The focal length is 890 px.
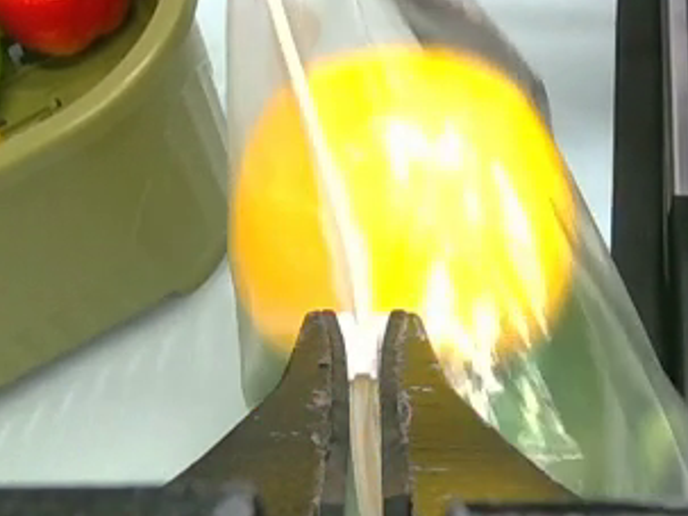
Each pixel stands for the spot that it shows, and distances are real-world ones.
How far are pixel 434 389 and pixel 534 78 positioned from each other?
0.39 meters

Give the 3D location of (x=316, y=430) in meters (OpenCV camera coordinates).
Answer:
(-0.003, 0.018, 0.095)

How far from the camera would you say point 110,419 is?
41.9 centimetres

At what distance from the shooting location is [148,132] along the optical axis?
325 millimetres

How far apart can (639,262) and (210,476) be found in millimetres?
374

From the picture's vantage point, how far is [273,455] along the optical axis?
8.8 centimetres

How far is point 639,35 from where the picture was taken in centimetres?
48.7

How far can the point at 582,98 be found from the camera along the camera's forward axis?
0.47 metres

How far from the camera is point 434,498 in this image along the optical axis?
7.6 centimetres

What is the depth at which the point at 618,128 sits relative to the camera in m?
0.46

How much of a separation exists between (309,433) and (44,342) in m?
0.33

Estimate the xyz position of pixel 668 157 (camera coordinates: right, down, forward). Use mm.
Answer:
(167, -52, 445)

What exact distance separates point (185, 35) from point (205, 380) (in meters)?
0.18

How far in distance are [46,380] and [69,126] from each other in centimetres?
18.4

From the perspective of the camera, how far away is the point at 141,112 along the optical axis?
31.2 centimetres

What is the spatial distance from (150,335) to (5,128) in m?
0.15

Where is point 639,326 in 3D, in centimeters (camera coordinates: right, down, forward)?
(13.7, 3.1, 40.5)

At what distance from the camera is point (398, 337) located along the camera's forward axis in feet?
0.43
